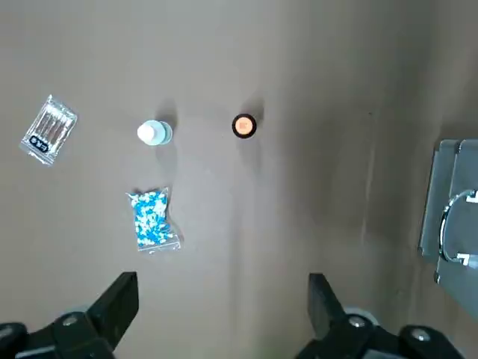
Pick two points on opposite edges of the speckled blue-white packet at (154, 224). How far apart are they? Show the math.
True size ≈ 13.4 cm
Edge pixels: (148, 192), (160, 250)
Size in pixels = √((160 - 148)² + (250 - 192)²) = 59 px
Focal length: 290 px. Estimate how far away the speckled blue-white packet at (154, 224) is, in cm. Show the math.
Depth = focal length · true size / size in pixels = 290 · 13.4 / 59 = 65.9 cm
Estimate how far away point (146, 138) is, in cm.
50.6
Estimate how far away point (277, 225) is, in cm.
62.4
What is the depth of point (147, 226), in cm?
62.7
